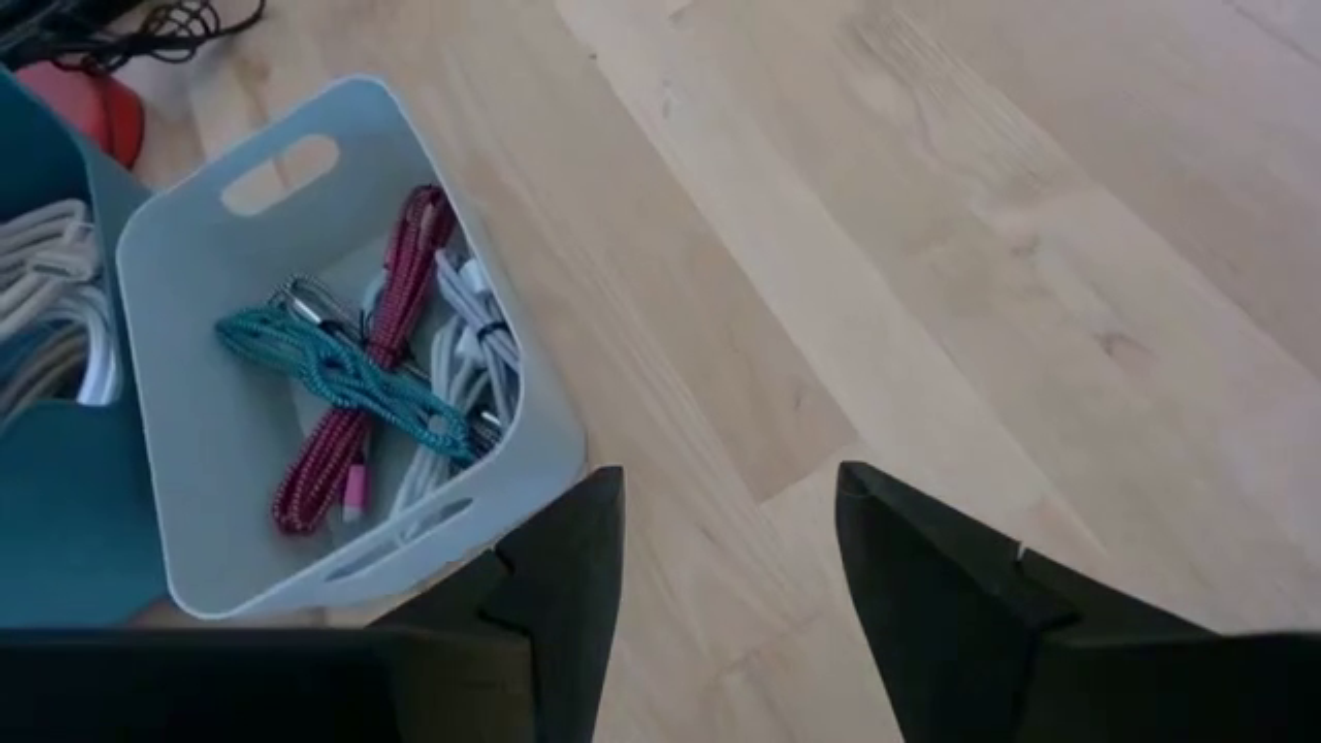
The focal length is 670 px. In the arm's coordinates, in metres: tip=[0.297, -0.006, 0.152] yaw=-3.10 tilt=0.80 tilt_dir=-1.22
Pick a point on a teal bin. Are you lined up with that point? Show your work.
Teal bin: at (79, 537)
Where the gripper would land if lowered straight down: (818, 583)
Error right in the picture ~ -0.261 m
Error up in the picture ~ 0.013 m
Picture right, in the arm's axes = (cos(yaw), sin(yaw)) = (cos(-3.10), sin(-3.10)) = (-0.999, -0.042)
Picture up, in the arm's axes = (-sin(yaw), cos(yaw)) = (0.042, -0.999)
Move = error right * picture right + error up * picture up = -0.261 * (-0.999, -0.042) + 0.013 * (0.042, -0.999) = (0.261, -0.002) m
New position = tip + move = (0.297, -0.006) + (0.261, -0.002) = (0.558, -0.008) m
Distance to move = sqrt(0.261**2 + (-0.002)**2) = 0.261 m
Lined up (within 0.02 m)? 0.261 >= 0.02, so no
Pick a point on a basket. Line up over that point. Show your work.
Basket: at (209, 256)
Where the gripper would land if lowered straight down: (818, 583)
Error right in the picture ~ -0.264 m
Error up in the picture ~ 0.146 m
Picture right, in the arm's axes = (cos(yaw), sin(yaw)) = (cos(-3.10), sin(-3.10)) = (-0.999, -0.042)
Picture up, in the arm's axes = (-sin(yaw), cos(yaw)) = (0.042, -0.999)
Move = error right * picture right + error up * picture up = -0.264 * (-0.999, -0.042) + 0.146 * (0.042, -0.999) = (0.270, -0.135) m
New position = tip + move = (0.297, -0.006) + (0.270, -0.135) = (0.567, -0.141) m
Distance to move = sqrt(0.270**2 + (-0.135)**2) = 0.302 m
Lined up before the move (within 0.02 m)? 0.302 >= 0.02, so no
